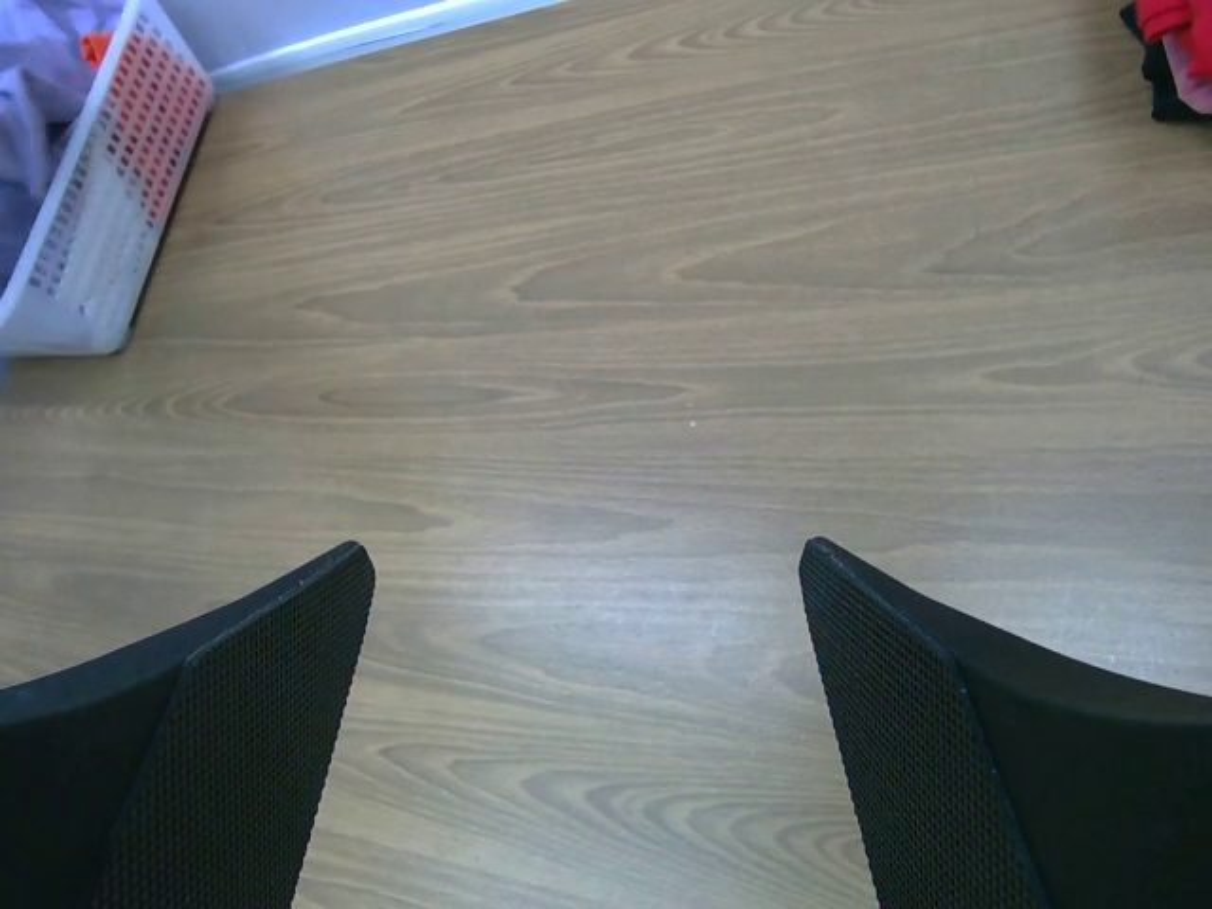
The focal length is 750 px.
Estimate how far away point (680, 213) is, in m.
0.437
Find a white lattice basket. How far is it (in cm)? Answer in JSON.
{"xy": [72, 292], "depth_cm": 55.8}
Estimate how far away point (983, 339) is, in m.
0.346
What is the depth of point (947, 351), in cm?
35.1
